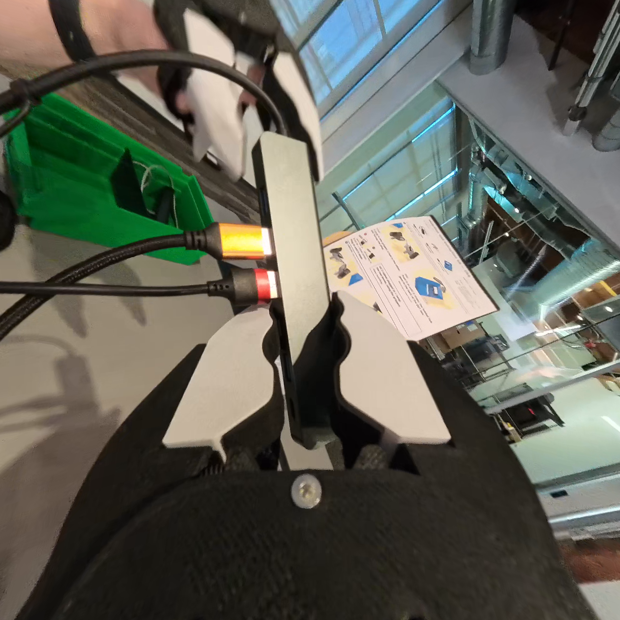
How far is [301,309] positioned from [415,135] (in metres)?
4.955

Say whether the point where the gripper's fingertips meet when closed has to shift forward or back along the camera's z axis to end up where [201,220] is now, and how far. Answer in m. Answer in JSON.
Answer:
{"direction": "forward", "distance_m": 0.460}

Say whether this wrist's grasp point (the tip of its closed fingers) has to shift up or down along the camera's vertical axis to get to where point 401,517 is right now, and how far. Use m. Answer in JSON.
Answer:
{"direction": "down", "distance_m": 0.044}

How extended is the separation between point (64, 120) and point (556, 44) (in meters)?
3.508

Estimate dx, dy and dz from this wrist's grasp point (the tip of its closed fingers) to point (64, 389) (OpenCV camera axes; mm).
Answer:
(-296, 104, 170)

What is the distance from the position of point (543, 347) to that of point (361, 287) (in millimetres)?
5215

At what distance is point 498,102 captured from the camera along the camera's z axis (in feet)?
8.241

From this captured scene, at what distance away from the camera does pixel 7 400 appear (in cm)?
27.4

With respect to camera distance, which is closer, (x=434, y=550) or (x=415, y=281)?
(x=434, y=550)

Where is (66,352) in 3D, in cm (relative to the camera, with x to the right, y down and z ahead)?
(-31.4, 5.4, 33.5)

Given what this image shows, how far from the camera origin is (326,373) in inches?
4.52

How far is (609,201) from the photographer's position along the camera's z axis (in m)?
2.028

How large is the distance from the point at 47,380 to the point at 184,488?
1.267 ft

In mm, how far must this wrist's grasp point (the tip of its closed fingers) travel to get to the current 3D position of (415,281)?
471

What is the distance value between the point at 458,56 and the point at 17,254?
3888 mm

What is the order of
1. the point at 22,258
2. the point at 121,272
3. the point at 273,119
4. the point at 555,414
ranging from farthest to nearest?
1. the point at 555,414
2. the point at 121,272
3. the point at 22,258
4. the point at 273,119

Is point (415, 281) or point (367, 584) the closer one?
point (367, 584)

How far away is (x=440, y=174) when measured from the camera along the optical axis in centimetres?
498.8

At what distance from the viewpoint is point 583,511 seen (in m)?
2.999

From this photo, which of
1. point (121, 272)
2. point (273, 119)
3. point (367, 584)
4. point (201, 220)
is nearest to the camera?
point (367, 584)

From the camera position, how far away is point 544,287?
458.5cm

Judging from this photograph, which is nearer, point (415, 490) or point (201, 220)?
point (415, 490)

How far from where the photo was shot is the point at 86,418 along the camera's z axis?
12.50 inches

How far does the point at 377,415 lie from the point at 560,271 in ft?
17.365

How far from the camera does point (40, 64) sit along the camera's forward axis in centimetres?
22.9

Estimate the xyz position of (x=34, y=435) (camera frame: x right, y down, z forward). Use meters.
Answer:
(-0.292, 0.133, 0.276)

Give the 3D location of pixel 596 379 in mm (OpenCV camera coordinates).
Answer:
(5181, 1254, 4707)
